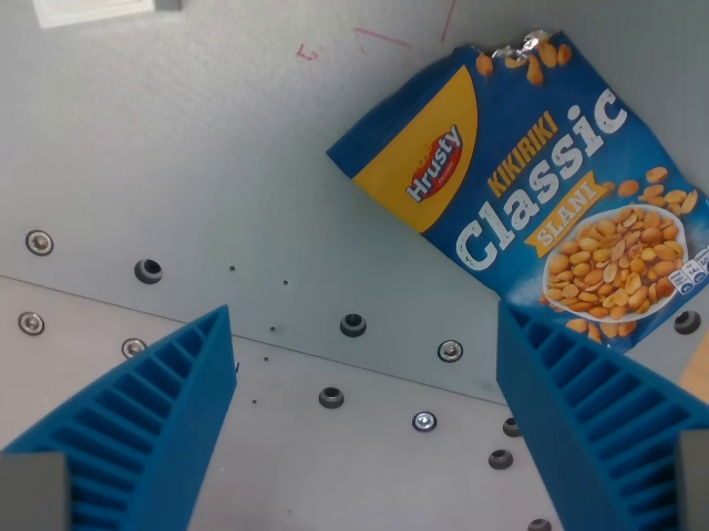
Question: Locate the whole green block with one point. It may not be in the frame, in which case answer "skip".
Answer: skip

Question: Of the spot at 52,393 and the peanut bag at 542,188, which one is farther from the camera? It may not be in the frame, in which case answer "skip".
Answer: The spot at 52,393

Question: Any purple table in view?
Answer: No

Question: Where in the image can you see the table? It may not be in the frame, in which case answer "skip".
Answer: 198,145

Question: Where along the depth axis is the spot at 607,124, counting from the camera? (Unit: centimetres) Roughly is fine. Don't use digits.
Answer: Thirty-six centimetres

